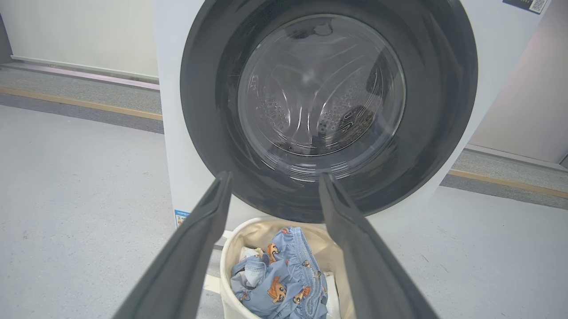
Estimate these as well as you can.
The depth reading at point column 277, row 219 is 21 inches.
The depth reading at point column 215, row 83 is 15 inches.
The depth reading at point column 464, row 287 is 27 inches.
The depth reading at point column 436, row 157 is 15 inches.
